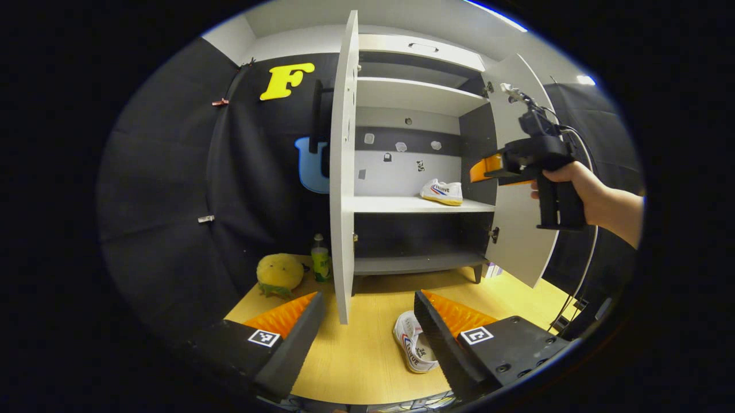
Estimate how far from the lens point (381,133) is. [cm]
Somewhere near 71.0 centimeters.
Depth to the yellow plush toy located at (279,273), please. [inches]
Depth: 20.1 inches.
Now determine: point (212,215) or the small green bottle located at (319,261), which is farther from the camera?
Point (212,215) is further away.
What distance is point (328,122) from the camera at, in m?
Roughly 0.775 meters from the viewpoint.
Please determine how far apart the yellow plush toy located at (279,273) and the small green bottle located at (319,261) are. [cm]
They're about 14.7 centimeters apart.
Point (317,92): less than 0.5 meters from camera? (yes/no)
No
